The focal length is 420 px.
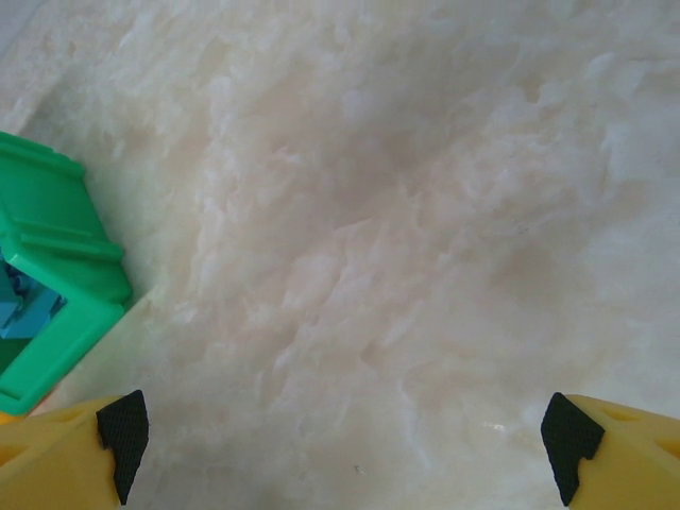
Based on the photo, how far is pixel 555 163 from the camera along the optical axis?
0.186 metres

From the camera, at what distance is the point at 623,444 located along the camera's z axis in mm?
68

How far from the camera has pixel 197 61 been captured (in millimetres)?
297

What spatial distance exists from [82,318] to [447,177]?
23.4 centimetres

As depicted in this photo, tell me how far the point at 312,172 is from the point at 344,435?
0.474ft

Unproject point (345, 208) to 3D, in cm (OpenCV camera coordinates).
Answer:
(0.3, -2.8, 23.0)

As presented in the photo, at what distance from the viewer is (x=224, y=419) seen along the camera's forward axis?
24.9 cm

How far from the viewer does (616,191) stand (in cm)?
17.4

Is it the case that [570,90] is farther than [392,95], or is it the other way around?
[392,95]

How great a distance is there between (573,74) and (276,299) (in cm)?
18.6

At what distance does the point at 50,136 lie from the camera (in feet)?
1.211

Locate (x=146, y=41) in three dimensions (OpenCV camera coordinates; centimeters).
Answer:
(-15.3, -17.1, 32.5)

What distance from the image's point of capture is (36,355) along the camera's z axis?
10.58 inches

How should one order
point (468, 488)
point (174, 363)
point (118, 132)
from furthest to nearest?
1. point (118, 132)
2. point (174, 363)
3. point (468, 488)

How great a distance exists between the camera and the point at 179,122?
11.71 inches

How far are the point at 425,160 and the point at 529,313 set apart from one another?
0.089 meters

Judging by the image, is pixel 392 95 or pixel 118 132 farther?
pixel 118 132

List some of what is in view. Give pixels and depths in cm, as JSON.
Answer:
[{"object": "green bin", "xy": [64, 319], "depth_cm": 25.9}]
